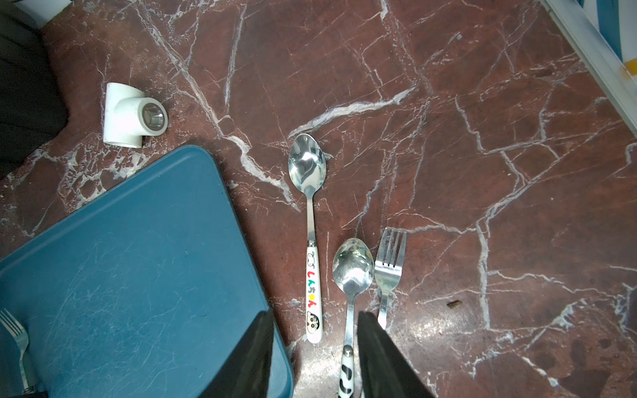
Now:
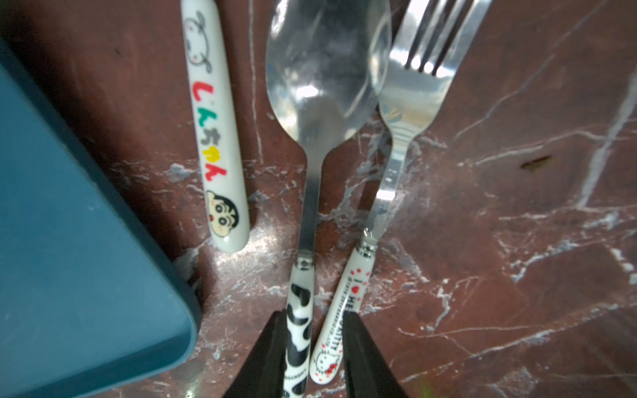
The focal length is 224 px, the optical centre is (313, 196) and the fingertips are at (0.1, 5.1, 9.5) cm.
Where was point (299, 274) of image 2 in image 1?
[346, 359]
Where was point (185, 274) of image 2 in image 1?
[289, 355]
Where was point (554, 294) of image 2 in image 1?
[503, 390]
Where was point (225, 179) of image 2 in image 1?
[315, 307]
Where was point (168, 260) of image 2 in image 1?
[285, 345]
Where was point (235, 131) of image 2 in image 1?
[320, 287]
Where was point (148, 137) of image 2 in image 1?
[285, 287]
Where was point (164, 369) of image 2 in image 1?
out of view
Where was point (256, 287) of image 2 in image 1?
[323, 369]
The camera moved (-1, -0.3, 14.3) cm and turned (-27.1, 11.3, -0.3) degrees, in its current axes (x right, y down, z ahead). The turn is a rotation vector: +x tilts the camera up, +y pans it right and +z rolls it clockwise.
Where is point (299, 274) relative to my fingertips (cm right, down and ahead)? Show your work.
In image 1: (346, 359)
Lens distortion: small, but non-square pixels can throw off triangulation
Depth by eye ≈ 9.9 cm
Right of the camera ≈ -0.6 cm
Down from the camera ≈ 3.2 cm
From the fingertips = (right, down, depth) - fingertips = (-0.6, 3.2, 9.9) - (0.1, 5.1, 9.5) = (-0.7, -1.9, 0.4) cm
Between the fingers? maybe
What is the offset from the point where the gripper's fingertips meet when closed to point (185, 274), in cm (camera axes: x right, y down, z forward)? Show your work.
In image 1: (289, 355)
Lens distortion: small
Corrected for the turn = (289, 355) rotated by (27.1, -11.3, 0.3) degrees = (250, 231)
Parallax in x = 250 - 185 = 65 px
Pixels from centre = 250 - 313 = -63 px
Depth = (focal length * move right - pixels from centre * move ahead) / parallax = (224 * (-1) - (-63) * 14.3) / 65 = (-224 - (-900.9)) / 65 = 676.9 / 65 = 10.4 cm
Right of the camera ≈ -6.0 cm
Down from the camera ≈ 3.4 cm
From the fingertips = (right, down, depth) - fingertips = (-6.0, 3.4, 10.4) - (0.1, 5.1, 9.5) = (-6.1, -1.7, 0.9) cm
Between the fingers? no
